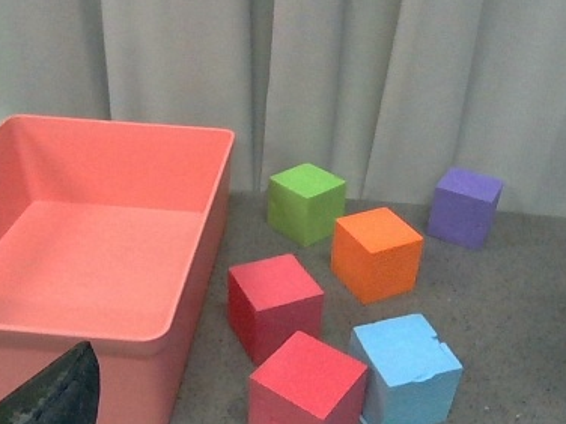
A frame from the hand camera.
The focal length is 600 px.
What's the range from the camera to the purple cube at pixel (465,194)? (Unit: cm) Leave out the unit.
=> 62.9
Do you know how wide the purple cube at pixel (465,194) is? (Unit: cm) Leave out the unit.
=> 6.4
